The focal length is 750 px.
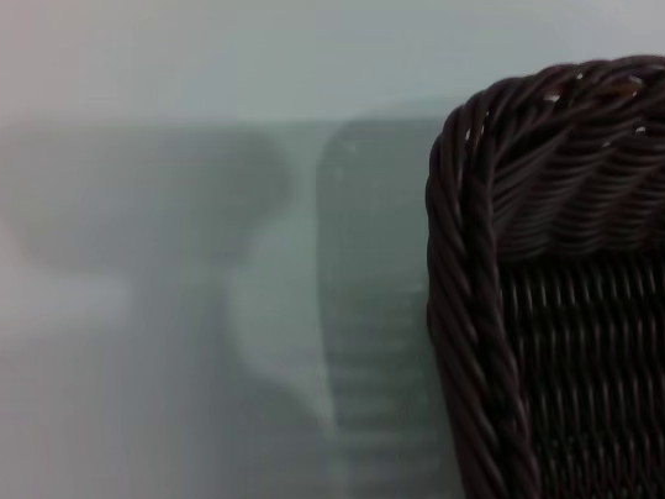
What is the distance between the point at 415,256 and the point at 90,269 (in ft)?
0.411

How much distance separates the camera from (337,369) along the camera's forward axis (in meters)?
0.284

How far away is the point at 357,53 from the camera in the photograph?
318 millimetres

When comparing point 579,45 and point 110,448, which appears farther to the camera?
point 579,45

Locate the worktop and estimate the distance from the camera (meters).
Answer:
(169, 322), 0.273 meters

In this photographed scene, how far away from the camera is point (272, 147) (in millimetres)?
299

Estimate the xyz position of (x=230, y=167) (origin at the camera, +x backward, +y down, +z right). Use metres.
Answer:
(-0.292, -0.032, -0.040)

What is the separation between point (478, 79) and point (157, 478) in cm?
20.9

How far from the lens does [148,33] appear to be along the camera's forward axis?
0.297 meters

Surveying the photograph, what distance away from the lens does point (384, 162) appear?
12.16 inches

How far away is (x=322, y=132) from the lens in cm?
30.5

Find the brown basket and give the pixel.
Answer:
(575,298)

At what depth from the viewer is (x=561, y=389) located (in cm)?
28.8

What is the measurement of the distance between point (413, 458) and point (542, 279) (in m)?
0.085

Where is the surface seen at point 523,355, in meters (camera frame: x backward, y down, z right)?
(-0.287, 0.040, 0.072)

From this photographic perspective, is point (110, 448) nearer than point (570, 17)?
Yes

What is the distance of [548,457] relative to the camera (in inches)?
11.06

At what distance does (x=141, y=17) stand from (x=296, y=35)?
63mm
